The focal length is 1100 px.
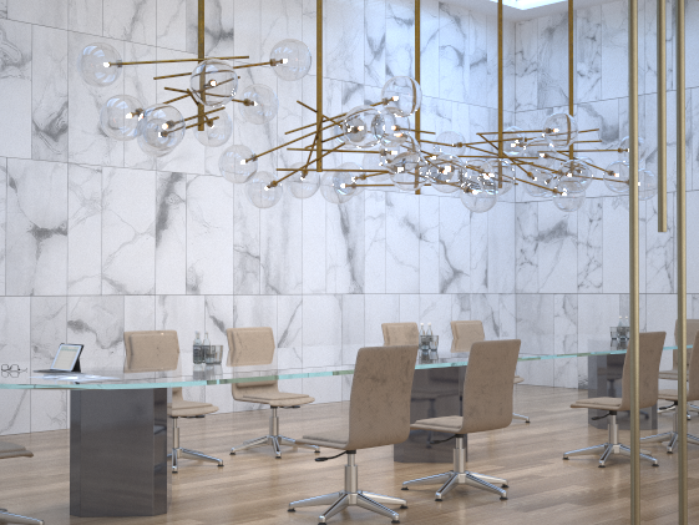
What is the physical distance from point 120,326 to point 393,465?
3.71 m

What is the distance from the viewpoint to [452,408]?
8361 millimetres

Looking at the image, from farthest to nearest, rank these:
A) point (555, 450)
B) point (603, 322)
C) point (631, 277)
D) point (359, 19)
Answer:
point (603, 322) → point (359, 19) → point (555, 450) → point (631, 277)

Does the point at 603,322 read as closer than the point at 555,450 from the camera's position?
No

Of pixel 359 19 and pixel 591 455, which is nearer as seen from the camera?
pixel 591 455

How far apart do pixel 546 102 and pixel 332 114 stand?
360 cm

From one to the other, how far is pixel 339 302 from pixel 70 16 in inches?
177

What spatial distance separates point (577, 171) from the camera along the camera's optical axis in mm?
9085

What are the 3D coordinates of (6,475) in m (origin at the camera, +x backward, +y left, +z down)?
(-7.74, 2.42, 1.50)

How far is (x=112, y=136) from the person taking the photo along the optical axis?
261 inches

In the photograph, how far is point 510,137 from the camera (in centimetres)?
974

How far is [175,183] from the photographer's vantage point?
36.9 feet

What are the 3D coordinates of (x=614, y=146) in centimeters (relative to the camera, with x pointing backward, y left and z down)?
(-1423, -340, -148)

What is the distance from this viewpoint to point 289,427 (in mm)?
10494

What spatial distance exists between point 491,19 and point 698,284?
4.53m

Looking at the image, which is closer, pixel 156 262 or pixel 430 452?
pixel 430 452

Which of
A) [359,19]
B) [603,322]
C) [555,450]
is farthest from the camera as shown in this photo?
[603,322]

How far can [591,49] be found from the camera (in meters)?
14.5

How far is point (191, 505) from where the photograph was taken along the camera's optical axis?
669 cm

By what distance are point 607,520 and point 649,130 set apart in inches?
335

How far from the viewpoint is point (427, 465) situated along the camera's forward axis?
27.0ft

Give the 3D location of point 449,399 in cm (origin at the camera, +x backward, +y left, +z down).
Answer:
(-836, -75, 104)

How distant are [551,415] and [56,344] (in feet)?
16.5
